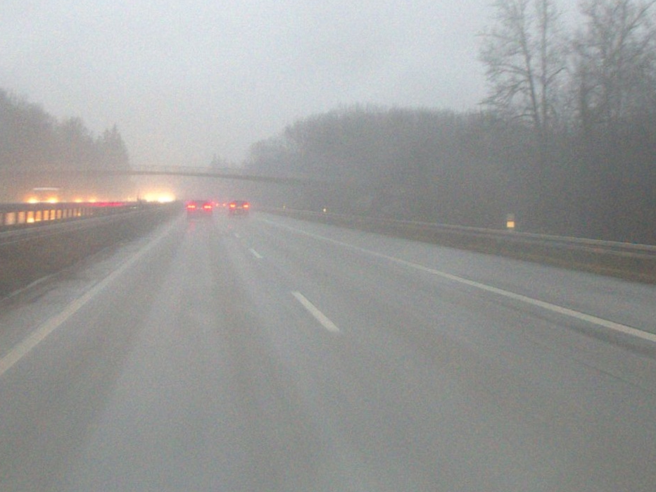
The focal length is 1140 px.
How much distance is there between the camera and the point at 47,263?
69.9 feet

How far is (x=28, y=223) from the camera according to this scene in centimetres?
2596

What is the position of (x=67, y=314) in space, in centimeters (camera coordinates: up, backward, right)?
(-87, -1495, -347)

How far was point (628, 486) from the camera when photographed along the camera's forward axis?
21.2 ft

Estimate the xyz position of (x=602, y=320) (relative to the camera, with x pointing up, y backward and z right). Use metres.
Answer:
(-0.95, -15.76, 3.69)

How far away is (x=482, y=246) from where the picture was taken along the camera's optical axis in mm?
37711

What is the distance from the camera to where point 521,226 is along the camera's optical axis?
37603 millimetres

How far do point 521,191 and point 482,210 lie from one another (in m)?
1.37

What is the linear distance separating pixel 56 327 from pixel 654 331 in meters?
7.38

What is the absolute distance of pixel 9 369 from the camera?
401 inches

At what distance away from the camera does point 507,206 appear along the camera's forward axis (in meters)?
37.4

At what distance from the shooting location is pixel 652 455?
290 inches

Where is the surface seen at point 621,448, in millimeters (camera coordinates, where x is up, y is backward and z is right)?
(-1228, -7490, 1862)

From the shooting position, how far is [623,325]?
49.6 feet
